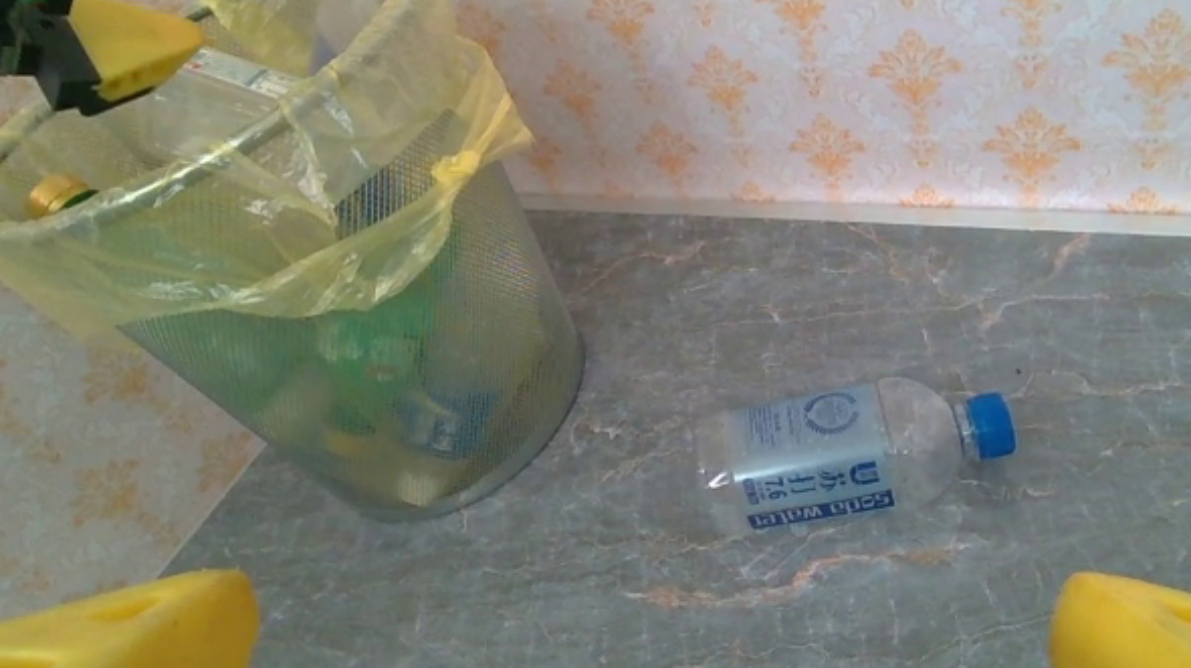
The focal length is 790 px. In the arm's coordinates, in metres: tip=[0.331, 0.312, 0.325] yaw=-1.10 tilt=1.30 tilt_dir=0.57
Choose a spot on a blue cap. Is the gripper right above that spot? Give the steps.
Blue cap: pixel (990, 426)
Spot straight below the gripper: below the picture
Gap right in the picture ≈ 0.086 m
Gap up in the picture ≈ 0.206 m
Picture right, in the arm's axes = (cos(yaw), sin(yaw)) = (cos(-1.10), sin(-1.10)) = (0.454, -0.891)
Picture up, in the arm's axes = (-sin(yaw), cos(yaw)) = (0.891, 0.454)
Move = gap right × picture right + gap up × picture up = 0.086 × (0.454, -0.891) + 0.206 × (0.891, 0.454) = (0.223, 0.017) m
New position = tip + move = (0.331, 0.312) + (0.223, 0.017) = (0.554, 0.329) m
Length of the move = √(0.223² + 0.017²) = 0.224 m
Lined up (within 0.02 m)? 0.224 ≥ 0.02, so no
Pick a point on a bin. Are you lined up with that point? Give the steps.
Bin: pixel (404, 362)
Spot straight below the gripper: below the picture
Gap right in the picture ≈ -0.207 m
Gap up in the picture ≈ 0.263 m
Picture right, in the arm's axes = (cos(yaw), sin(yaw)) = (cos(-1.10), sin(-1.10)) = (0.454, -0.891)
Picture up, in the arm's axes = (-sin(yaw), cos(yaw)) = (0.891, 0.454)
Move = gap right × picture right + gap up × picture up = -0.207 × (0.454, -0.891) + 0.263 × (0.891, 0.454) = (0.140, 0.304) m
New position = tip + move = (0.331, 0.312) + (0.140, 0.304) = (0.471, 0.616) m
Length of the move = √(0.140² + 0.304²) = 0.335 m
Lined up (within 0.02 m)? 0.335 ≥ 0.02, so no
